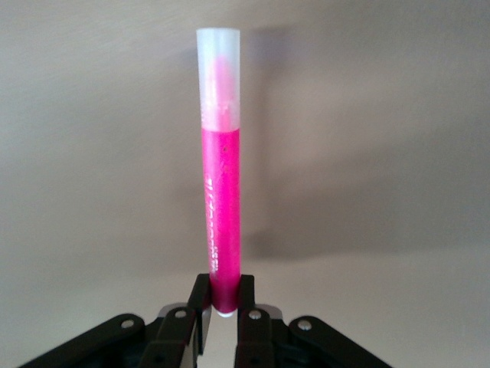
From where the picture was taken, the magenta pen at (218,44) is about 10.0 centimetres away.
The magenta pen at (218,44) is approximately 1.4 centimetres in width.
